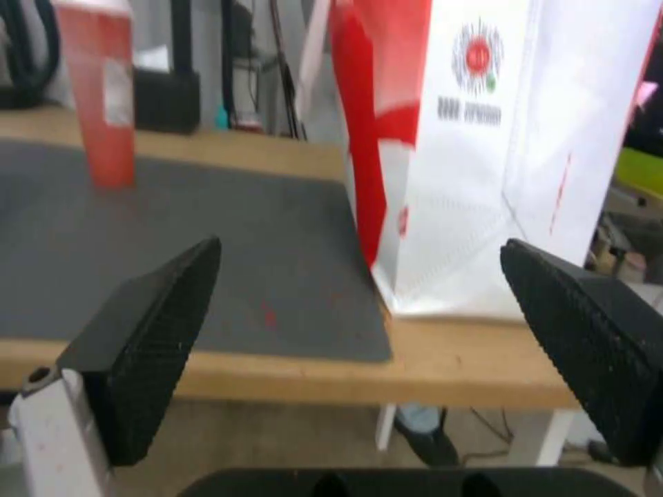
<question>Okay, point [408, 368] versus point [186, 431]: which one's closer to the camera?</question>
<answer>Point [408, 368].</answer>
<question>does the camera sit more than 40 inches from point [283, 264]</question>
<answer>No.</answer>
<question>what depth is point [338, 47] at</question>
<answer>~14.0 inches.</answer>
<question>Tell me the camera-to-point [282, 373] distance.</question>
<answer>~10.5 inches.</answer>
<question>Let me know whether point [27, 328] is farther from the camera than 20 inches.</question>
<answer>No.</answer>
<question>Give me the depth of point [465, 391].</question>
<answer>~11.4 inches.</answer>
